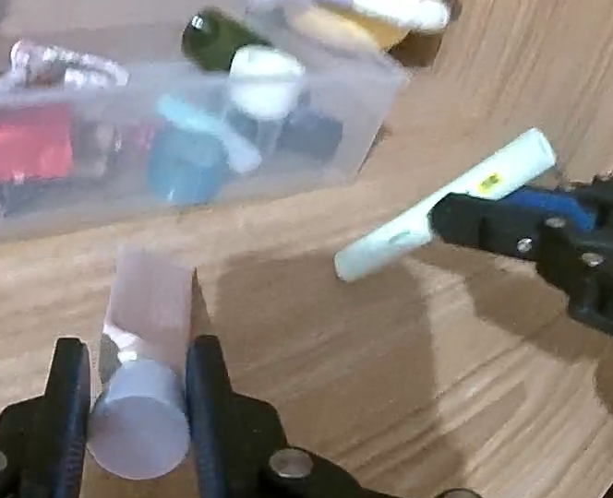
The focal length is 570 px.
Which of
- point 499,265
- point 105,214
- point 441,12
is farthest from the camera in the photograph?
point 441,12

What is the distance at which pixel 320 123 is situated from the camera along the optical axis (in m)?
0.281

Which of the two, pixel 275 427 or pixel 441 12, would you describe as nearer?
pixel 275 427

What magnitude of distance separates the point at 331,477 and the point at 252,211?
0.217 m

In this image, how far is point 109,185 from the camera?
232 mm

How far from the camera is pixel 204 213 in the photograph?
0.914 feet

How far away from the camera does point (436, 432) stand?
0.753 feet

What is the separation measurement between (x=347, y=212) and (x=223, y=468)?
0.243m

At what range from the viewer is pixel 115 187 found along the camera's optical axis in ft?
0.773

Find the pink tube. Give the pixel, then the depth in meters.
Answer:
[149, 355], 0.130 meters

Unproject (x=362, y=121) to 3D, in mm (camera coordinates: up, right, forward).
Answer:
(67, 32, 301)

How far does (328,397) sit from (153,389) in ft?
0.407

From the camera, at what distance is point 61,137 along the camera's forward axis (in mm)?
197

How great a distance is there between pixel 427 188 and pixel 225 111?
0.175 m

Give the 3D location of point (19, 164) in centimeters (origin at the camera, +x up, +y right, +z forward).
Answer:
(3.2, -10.8, 19.4)

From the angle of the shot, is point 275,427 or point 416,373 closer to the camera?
point 275,427

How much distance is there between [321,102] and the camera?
0.269 m

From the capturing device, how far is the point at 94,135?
0.206 meters
